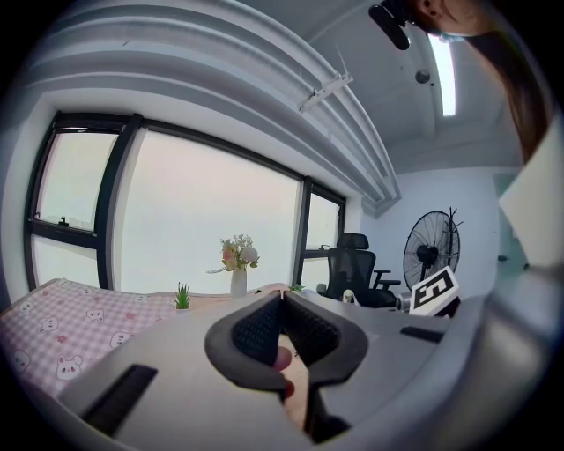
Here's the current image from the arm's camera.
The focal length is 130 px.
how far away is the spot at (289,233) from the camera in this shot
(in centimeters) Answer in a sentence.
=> In camera coordinates, the spot at (289,233) has a depth of 142.8 cm.
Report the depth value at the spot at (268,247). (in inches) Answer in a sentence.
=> The spot at (268,247) appears at a camera distance of 50.0 in.
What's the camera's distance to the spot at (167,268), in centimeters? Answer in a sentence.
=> The spot at (167,268) is at a depth of 76.5 cm.
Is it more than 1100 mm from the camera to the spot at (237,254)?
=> no
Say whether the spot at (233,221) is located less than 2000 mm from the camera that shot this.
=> yes
